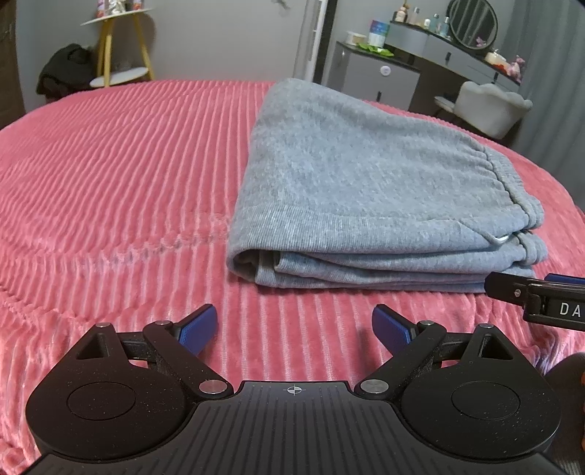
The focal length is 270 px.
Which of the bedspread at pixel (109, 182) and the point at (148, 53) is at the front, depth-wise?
the bedspread at pixel (109, 182)
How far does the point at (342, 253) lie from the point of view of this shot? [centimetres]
17.2 cm
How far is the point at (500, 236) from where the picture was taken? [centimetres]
19.4 cm
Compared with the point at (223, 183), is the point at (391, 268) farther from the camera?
no
